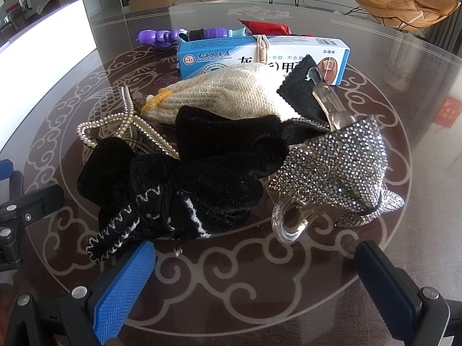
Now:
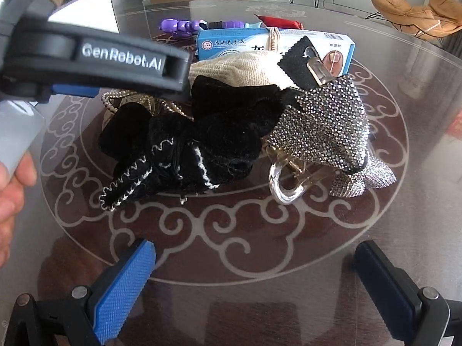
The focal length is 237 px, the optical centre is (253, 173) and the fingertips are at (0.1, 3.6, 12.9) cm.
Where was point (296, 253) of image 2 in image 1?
[304, 293]
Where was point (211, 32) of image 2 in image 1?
[192, 45]
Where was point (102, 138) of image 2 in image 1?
[81, 183]
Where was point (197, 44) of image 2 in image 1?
[178, 57]
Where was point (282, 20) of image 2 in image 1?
[268, 24]
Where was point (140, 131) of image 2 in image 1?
[122, 173]
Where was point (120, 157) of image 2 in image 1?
[103, 202]
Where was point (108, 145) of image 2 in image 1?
[88, 190]
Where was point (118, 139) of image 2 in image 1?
[98, 184]
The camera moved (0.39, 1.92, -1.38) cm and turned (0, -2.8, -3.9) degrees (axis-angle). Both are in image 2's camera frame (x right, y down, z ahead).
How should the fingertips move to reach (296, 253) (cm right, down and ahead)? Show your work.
In image 1: (304, 293)
Lens distortion: too large to triangulate
Depth by eye ≈ 11.4 cm
Right of the camera ≈ 2.2 cm
Down from the camera ≈ 4.1 cm
Offset = (right, down, depth) - fingertips = (2.2, 4.1, 11.4) - (0.1, 3.6, 12.9) = (2.1, 0.5, -1.5) cm
Would the fingertips close on that exact spot? maybe
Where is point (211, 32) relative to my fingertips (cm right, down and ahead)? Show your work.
In image 1: (192, 45)
Lens distortion: too large to triangulate
Depth by eye ≈ 17.6 cm
Right of the camera ≈ -3.7 cm
Down from the camera ≈ -12.2 cm
Offset = (right, down, depth) - fingertips = (-3.7, -12.2, 17.6) - (0.1, 3.6, 12.9) = (-3.8, -15.8, 4.7) cm
Would the fingertips close on that exact spot? no
